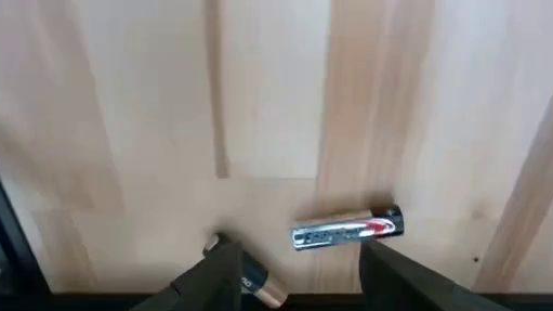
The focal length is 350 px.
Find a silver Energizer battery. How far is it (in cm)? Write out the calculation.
Pixel: (366, 225)
Edges: (292, 238), (403, 219)
Size in pixels = √((403 - 292)² + (238 - 219)²) = 113 px
Actual size ≈ 5.0 cm
Depth = focal length · actual size / size in pixels = 350 · 5.0 / 113 = 15.5 cm
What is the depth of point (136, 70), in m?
0.129
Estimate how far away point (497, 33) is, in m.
0.120
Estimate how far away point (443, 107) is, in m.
0.134
